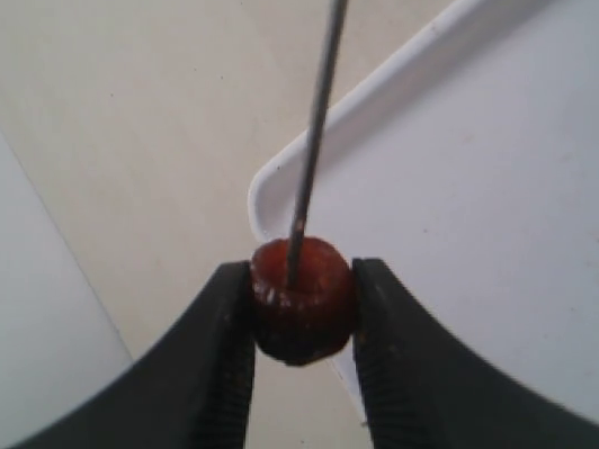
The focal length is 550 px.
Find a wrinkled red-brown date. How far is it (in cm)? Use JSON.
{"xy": [303, 320], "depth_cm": 10.4}
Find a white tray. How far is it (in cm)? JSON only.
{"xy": [489, 161], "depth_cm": 20.9}
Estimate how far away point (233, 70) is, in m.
0.28
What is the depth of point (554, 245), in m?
0.20
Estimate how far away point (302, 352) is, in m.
0.10
